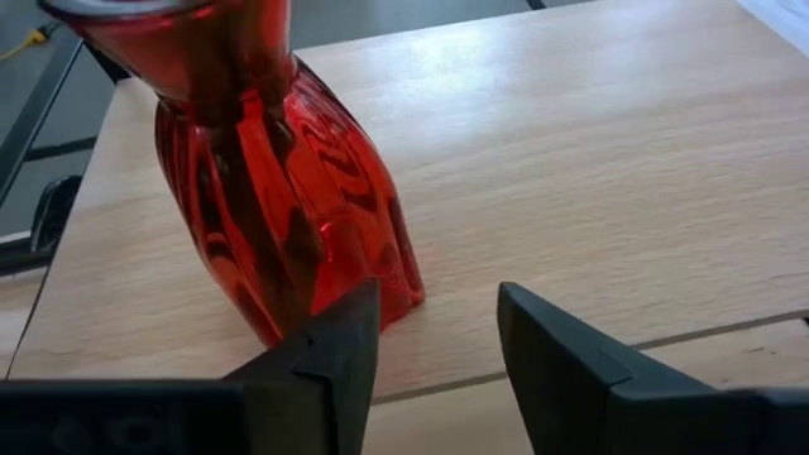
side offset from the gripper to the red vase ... Left 1.6 inches.
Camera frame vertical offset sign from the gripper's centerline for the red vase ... Up.
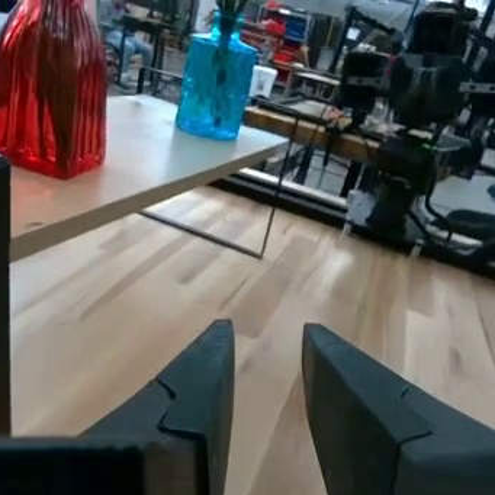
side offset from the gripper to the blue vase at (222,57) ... Left 0.8 inches.
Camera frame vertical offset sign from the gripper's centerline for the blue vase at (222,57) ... Up.
